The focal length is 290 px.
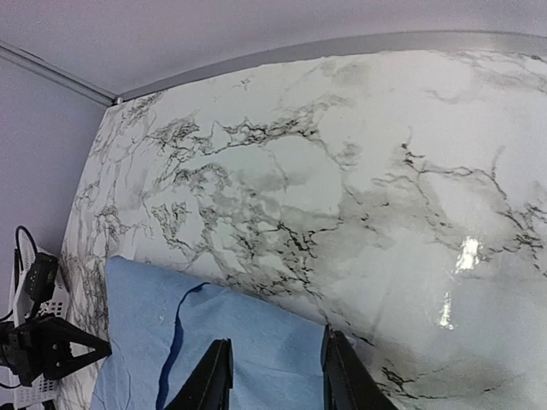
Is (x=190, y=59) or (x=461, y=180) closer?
(x=461, y=180)

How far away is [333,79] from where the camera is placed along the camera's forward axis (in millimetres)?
197

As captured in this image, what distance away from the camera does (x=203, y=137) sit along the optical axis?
28.0cm

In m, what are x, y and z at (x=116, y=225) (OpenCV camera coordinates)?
(-0.201, 0.030, 0.361)

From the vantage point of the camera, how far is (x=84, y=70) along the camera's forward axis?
0.478 m

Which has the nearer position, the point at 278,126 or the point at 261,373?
the point at 261,373

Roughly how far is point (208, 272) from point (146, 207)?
0.456 feet

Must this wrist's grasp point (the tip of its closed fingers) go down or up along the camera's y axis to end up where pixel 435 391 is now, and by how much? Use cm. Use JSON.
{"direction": "down", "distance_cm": 3.9}

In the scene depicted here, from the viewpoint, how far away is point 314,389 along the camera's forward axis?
0.126m

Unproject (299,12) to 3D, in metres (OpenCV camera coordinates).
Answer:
(0.026, -0.149, 0.197)

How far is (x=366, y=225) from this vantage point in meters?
0.156

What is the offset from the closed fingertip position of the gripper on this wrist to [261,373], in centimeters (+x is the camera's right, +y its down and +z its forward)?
(-0.4, 4.4, 5.2)

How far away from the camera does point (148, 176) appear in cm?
33.4

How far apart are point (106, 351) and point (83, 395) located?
0.202 metres

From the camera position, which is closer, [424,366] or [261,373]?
[424,366]

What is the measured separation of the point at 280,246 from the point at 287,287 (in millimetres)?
27

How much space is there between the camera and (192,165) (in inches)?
10.94

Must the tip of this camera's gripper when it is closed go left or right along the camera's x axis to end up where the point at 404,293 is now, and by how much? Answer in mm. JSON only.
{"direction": "right", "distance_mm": 68}

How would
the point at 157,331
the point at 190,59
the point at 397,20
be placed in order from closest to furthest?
the point at 397,20
the point at 157,331
the point at 190,59

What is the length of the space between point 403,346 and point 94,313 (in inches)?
15.66

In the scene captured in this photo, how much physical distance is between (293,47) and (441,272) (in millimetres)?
215

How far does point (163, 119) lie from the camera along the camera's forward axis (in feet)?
1.158

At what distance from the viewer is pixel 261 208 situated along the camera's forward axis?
0.207m

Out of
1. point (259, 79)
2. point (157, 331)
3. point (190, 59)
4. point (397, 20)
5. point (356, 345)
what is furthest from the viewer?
point (190, 59)

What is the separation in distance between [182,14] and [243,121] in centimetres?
12.9

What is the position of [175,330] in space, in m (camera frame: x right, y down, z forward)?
(-0.065, 0.092, 0.193)

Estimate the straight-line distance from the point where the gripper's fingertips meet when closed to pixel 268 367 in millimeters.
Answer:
63
